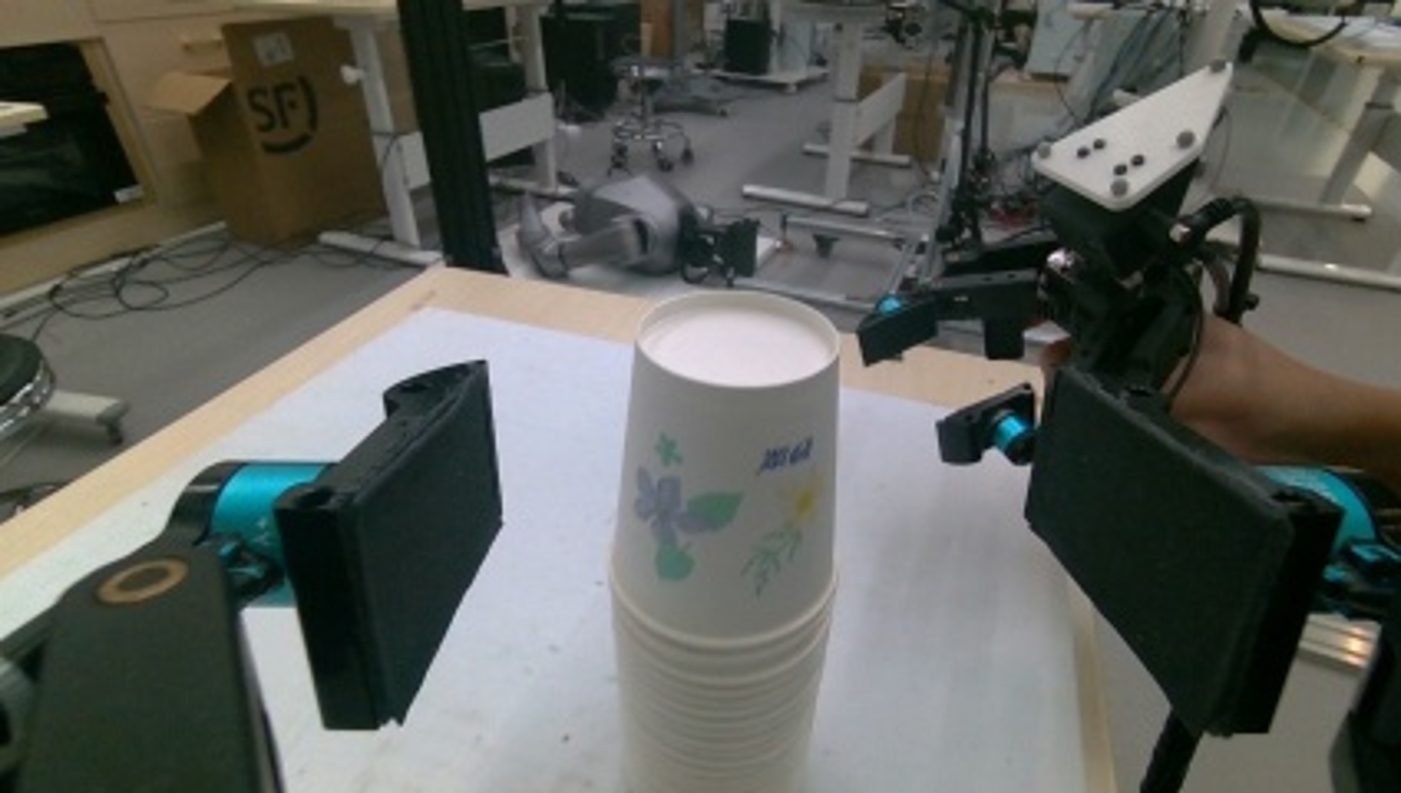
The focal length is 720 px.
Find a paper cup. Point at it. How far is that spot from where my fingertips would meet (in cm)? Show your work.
Where the fingertips would meet: pixel (761, 443), depth ~ 11.4 cm
Paper cup: pixel (721, 543), depth ~ 18.8 cm
Ahead = object depth - fingertip depth = 18.8 - 11.4 = 7.4 cm
Right of the fingertips ~ -0.4 cm
Down from the fingertips ~ 3.1 cm
Distance = sqrt(ahead**2 + right**2 + down**2) = sqrt(7.4**2 + (-0.4)**2 + 3.1**2) = 8.0 cm
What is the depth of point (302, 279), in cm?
209.9
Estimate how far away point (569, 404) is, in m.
0.493
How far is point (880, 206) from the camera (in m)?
2.697
